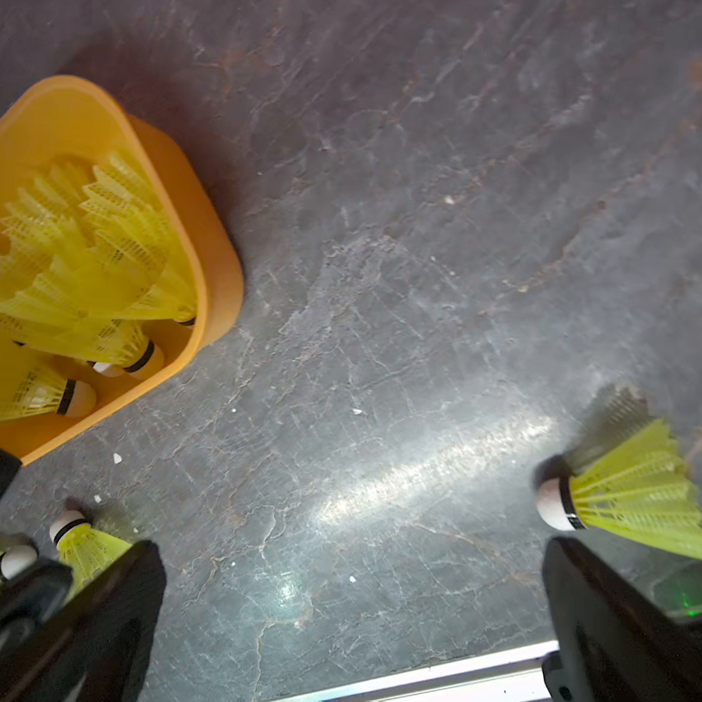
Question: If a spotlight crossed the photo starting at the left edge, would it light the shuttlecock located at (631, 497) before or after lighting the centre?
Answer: after

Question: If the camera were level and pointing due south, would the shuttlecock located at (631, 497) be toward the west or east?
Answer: west

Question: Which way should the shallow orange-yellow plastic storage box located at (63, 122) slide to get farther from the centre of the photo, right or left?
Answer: left

